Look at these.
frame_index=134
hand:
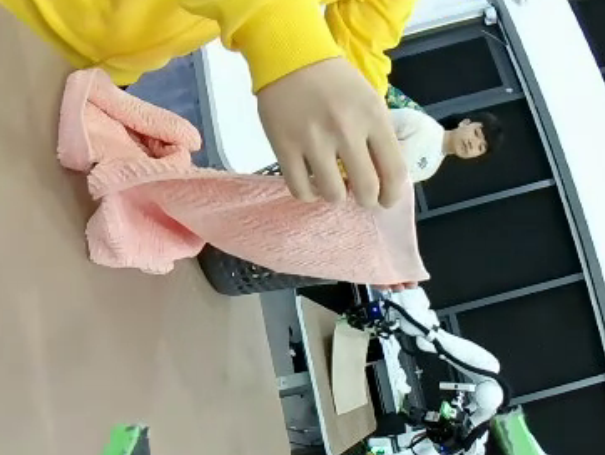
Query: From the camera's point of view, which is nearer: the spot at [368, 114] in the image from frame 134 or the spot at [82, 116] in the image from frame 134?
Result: the spot at [368, 114] in the image from frame 134
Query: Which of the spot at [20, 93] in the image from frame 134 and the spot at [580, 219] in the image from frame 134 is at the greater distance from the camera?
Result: the spot at [580, 219] in the image from frame 134
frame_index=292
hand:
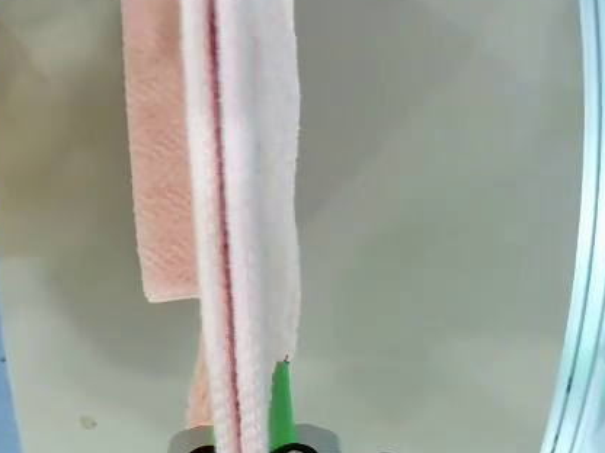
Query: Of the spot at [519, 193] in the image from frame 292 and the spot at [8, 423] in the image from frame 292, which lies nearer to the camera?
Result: the spot at [519, 193] in the image from frame 292
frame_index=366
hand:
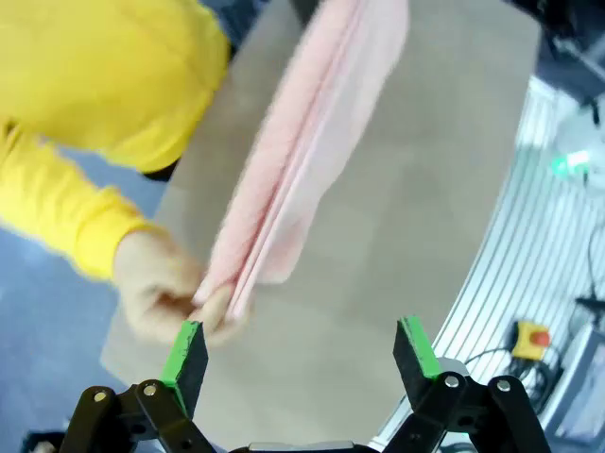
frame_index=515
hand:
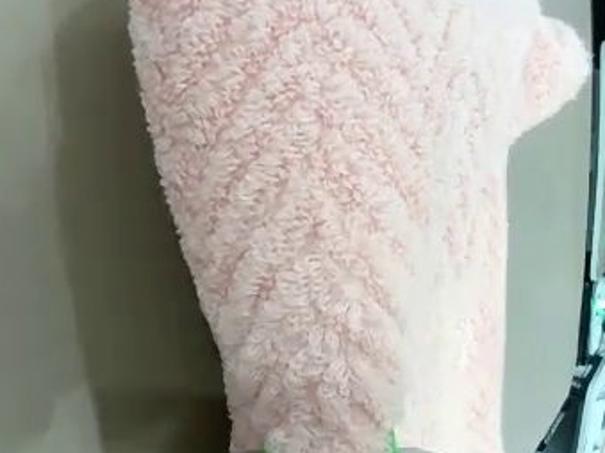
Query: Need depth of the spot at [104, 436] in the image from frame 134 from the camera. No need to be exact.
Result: about 61 centimeters
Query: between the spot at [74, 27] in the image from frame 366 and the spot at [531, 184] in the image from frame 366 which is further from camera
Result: the spot at [531, 184] in the image from frame 366
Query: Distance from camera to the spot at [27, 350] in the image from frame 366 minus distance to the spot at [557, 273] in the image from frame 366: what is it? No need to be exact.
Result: about 101 centimeters
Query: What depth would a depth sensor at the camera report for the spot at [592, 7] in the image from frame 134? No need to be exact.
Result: about 434 centimeters
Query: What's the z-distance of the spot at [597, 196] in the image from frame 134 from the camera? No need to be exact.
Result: about 398 centimeters
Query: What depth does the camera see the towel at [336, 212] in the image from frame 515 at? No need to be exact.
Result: about 12 centimeters
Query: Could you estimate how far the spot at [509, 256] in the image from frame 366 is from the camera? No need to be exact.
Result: about 70 centimeters
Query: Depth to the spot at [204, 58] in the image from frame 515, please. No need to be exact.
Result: about 11 centimeters
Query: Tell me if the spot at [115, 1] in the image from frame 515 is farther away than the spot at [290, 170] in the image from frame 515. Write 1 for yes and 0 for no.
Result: 1
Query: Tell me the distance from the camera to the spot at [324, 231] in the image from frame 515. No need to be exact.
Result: about 12 centimeters
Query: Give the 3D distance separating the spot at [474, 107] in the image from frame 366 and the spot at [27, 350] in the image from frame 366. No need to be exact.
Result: about 269 centimeters
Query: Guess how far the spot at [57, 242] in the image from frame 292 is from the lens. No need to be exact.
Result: about 50 centimeters
